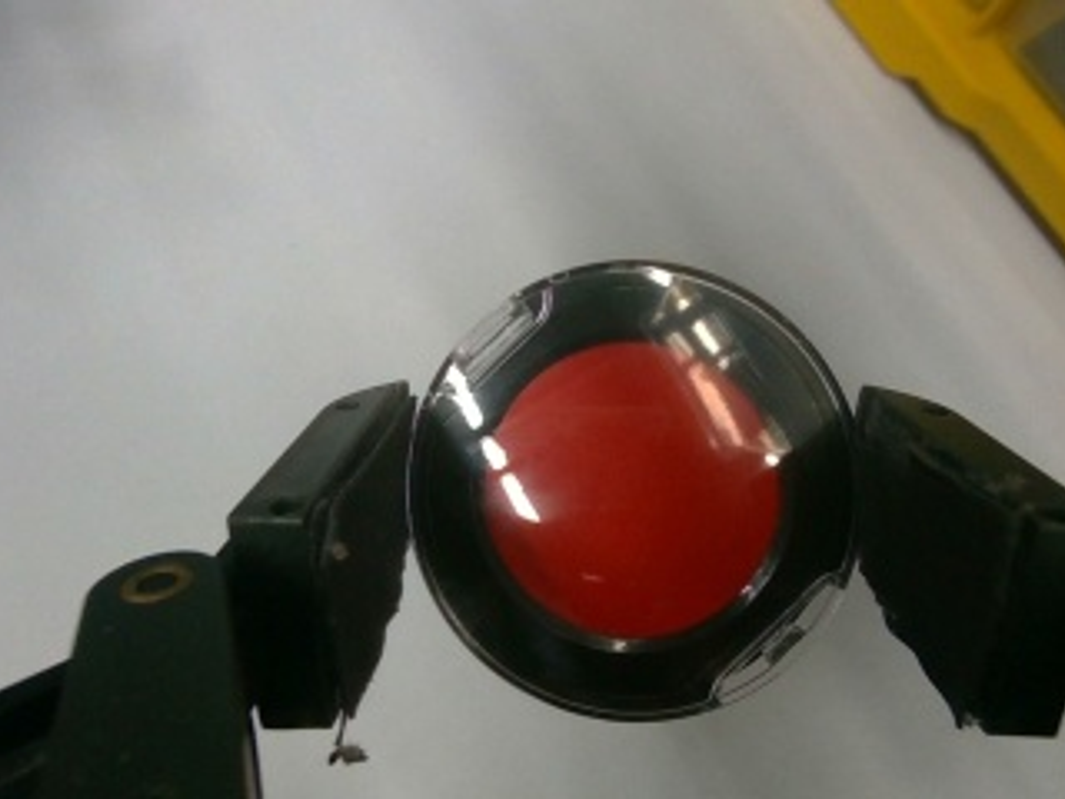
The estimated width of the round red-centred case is 2.1 in.
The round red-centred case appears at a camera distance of 3.3 in.
